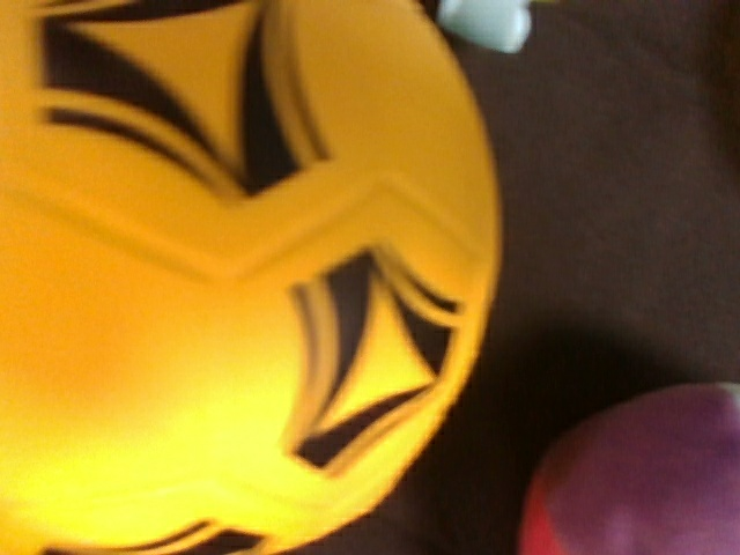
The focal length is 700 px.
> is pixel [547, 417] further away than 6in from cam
yes
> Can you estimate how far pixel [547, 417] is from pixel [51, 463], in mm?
173mm or so.
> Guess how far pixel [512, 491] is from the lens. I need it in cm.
It's 24cm away.
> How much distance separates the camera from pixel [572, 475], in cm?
Approximately 19cm.
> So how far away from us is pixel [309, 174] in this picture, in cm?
About 12cm from the camera.
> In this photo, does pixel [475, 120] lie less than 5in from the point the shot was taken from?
no
